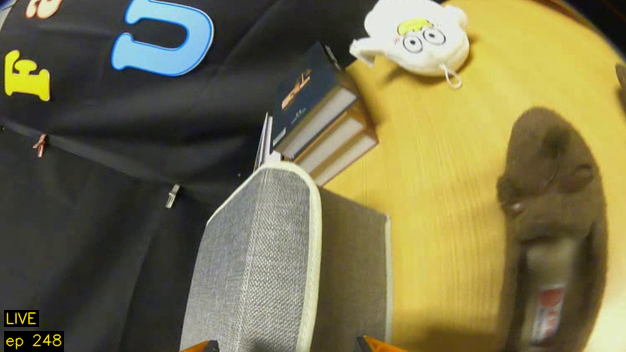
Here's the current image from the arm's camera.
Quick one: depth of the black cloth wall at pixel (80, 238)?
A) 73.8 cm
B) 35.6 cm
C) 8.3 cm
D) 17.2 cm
A) 73.8 cm

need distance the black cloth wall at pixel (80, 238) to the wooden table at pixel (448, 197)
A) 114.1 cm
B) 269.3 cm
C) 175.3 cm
A) 114.1 cm

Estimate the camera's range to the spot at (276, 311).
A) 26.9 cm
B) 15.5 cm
B) 15.5 cm

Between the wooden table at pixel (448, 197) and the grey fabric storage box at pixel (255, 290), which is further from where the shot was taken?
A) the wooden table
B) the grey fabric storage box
A) the wooden table

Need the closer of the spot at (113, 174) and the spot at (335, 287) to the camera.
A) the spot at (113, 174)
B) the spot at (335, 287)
B) the spot at (335, 287)

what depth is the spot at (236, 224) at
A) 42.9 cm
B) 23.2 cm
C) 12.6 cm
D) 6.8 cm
B) 23.2 cm

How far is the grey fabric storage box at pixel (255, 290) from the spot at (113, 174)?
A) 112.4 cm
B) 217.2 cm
A) 112.4 cm

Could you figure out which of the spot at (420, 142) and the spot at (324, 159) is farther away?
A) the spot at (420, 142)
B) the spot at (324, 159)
B) the spot at (324, 159)

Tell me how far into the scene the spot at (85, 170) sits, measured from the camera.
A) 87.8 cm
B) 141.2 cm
A) 87.8 cm

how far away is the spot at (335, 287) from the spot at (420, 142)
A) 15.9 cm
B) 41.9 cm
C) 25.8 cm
C) 25.8 cm

